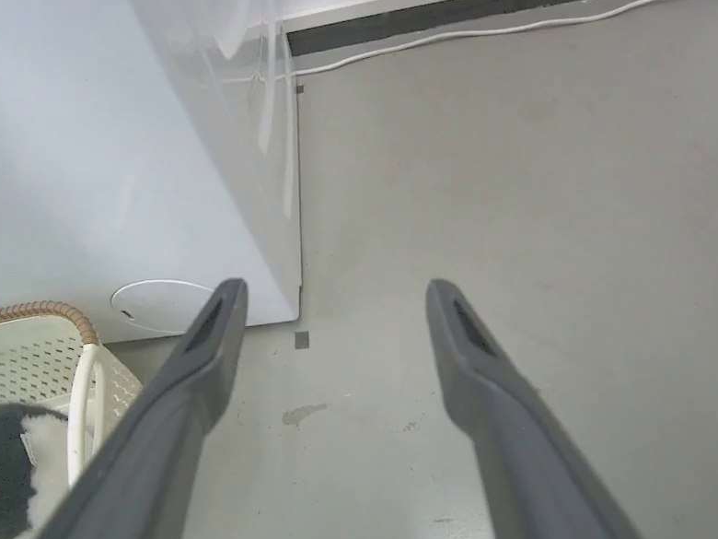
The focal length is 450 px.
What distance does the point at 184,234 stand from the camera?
0.36 m

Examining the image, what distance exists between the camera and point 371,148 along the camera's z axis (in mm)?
680

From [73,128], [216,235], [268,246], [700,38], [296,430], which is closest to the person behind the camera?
[73,128]

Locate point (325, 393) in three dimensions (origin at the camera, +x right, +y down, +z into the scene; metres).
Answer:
(-0.036, 0.134, 0.485)

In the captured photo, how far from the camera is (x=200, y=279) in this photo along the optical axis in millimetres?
411

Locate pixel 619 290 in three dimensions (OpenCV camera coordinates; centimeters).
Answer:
(28.4, 2.3, 51.4)

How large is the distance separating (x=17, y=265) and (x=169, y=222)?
152 mm

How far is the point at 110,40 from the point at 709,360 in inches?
22.28

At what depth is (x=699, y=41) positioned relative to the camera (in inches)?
28.35

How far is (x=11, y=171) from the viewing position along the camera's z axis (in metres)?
0.30

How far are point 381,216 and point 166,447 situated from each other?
55.2 cm

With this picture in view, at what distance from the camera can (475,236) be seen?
0.58 meters

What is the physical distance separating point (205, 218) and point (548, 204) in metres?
0.43

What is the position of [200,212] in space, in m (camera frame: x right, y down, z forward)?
(-0.121, -0.045, 0.345)

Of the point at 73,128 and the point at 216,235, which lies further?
the point at 216,235

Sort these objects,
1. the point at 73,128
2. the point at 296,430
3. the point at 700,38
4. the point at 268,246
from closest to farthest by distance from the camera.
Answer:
the point at 73,128 < the point at 268,246 < the point at 296,430 < the point at 700,38

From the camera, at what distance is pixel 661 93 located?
66.9 centimetres

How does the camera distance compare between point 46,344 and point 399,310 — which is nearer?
point 46,344

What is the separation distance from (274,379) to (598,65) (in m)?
0.65

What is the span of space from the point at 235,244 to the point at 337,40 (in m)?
0.58

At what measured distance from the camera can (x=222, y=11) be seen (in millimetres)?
389

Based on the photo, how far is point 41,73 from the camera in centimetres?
24.8

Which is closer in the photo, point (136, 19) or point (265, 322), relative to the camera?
point (136, 19)
